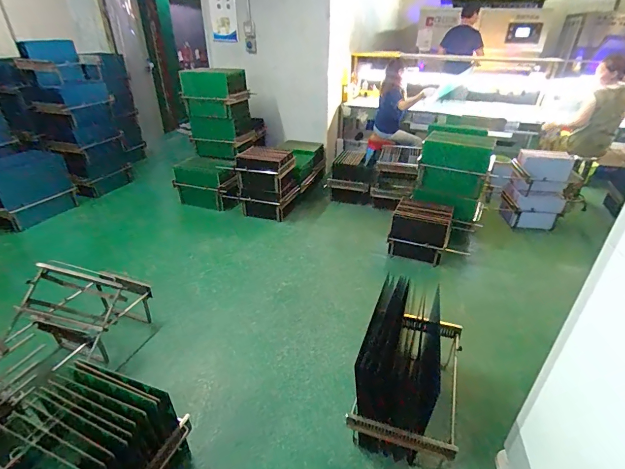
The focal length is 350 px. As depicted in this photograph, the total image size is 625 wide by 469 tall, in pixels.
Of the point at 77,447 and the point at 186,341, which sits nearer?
the point at 77,447

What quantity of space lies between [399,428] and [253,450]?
68.8 centimetres

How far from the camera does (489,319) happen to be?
225.0 cm

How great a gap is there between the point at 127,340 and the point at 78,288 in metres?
0.412

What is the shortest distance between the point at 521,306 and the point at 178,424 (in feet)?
7.546

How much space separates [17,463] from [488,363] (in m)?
2.137

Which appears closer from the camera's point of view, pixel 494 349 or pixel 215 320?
pixel 494 349

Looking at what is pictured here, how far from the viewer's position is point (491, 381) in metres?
1.801

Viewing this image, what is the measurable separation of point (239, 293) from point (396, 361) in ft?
4.758

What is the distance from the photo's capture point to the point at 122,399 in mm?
1327

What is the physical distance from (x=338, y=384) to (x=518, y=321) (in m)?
1.299

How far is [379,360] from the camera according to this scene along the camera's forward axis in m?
1.364

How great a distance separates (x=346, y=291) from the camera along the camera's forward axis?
101.63 inches

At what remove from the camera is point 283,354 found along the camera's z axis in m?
2.071

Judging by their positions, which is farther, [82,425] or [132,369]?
[132,369]

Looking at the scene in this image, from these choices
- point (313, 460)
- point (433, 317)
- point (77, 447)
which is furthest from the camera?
point (433, 317)

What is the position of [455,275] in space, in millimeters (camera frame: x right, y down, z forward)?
(1116, 326, 2719)

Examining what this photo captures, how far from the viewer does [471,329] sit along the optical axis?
2129 millimetres

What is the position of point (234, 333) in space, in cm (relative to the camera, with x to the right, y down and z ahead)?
(-49.5, 63.9, 224.0)

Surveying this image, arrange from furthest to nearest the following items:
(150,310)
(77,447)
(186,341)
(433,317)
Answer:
(150,310) > (186,341) > (433,317) > (77,447)

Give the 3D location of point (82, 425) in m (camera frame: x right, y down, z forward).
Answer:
(-0.835, 0.699, 1.283)

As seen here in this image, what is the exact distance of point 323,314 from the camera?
2374mm

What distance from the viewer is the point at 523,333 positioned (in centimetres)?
215.0
